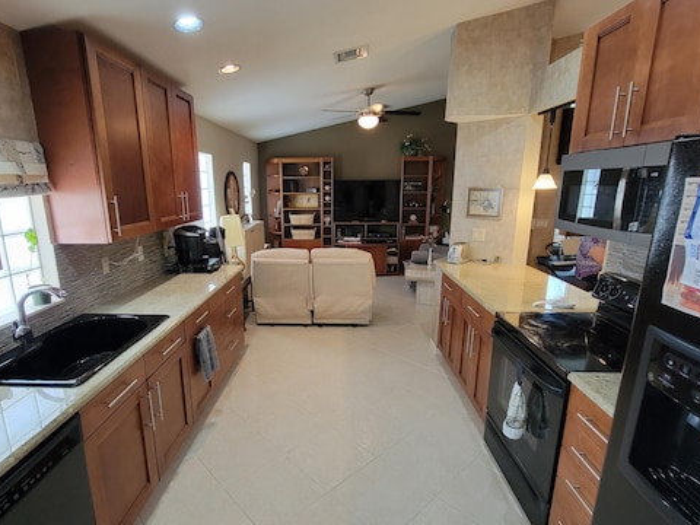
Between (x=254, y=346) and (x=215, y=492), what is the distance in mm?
1810

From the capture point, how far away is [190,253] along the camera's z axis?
3.06m

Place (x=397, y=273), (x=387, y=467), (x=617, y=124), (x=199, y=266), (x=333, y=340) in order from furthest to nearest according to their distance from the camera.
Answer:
(x=397, y=273) → (x=333, y=340) → (x=199, y=266) → (x=387, y=467) → (x=617, y=124)

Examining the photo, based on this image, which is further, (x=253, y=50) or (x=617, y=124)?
(x=253, y=50)

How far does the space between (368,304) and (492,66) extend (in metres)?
2.51

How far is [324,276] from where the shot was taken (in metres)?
4.00

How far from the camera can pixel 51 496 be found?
1.08m

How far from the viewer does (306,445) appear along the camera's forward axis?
7.54 ft

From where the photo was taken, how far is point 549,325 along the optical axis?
1.97 m

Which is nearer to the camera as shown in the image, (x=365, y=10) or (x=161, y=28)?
(x=161, y=28)

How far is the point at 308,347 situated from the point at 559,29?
3.69m

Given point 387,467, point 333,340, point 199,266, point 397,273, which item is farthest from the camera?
point 397,273

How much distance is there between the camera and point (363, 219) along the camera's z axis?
7199 millimetres

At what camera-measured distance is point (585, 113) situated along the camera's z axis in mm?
1863

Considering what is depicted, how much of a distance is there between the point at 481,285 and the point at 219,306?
6.43 ft

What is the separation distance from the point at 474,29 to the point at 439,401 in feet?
9.77

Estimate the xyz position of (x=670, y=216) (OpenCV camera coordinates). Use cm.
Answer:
(80, -12, 99)

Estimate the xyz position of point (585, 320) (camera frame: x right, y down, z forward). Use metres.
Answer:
(1.25, 0.31, 2.06)

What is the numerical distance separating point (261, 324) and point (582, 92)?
3.56 m

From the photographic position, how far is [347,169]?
7.48 meters

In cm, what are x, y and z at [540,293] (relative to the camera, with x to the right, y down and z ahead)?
(124, 21, 252)

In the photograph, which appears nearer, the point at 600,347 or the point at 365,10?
the point at 600,347

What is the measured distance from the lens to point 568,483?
1.54 meters
